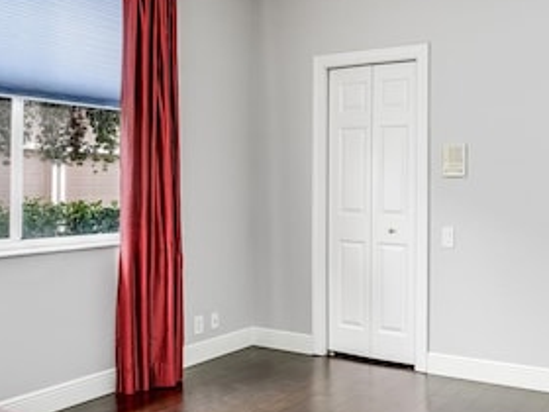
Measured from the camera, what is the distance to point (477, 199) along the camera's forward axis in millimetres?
4000

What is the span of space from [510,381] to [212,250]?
231cm

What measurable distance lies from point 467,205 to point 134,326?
7.39 ft

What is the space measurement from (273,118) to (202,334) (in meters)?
1.72

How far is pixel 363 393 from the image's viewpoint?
12.9 ft

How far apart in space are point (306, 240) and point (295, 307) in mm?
532

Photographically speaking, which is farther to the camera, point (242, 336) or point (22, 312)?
point (242, 336)

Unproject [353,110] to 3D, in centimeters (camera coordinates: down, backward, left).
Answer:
(-72, -466, -60)

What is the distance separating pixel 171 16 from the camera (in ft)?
14.1

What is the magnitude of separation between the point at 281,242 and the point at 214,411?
1.61m

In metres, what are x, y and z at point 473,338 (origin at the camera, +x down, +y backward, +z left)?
(0.88, -4.06, -1.32)

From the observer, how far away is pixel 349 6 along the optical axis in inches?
181

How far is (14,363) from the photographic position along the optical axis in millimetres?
3748

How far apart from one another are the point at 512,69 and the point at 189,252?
2566 mm

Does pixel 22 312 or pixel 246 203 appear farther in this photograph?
pixel 246 203

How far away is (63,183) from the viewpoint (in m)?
4.06

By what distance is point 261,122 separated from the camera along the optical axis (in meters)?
5.14

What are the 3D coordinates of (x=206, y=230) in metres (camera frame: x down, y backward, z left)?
(0.17, -4.80, 0.46)

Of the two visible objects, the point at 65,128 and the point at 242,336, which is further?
the point at 242,336

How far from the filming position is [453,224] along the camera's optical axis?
411 centimetres

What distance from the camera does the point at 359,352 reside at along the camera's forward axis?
185 inches
